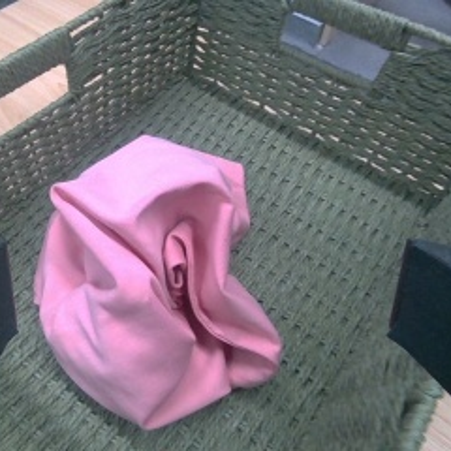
Q1. How long is the pink cloth please in cm? Tell me briefly.
A1. About 16.0 cm.

Q2. How far is the woven basket from where the picture was taken in cm? Tell me briefly.
A2. Close to 32.6 cm.

Q3. depth of the pink cloth
Measure in cm. Tell me briefly.
A3. Close to 19.1 cm.

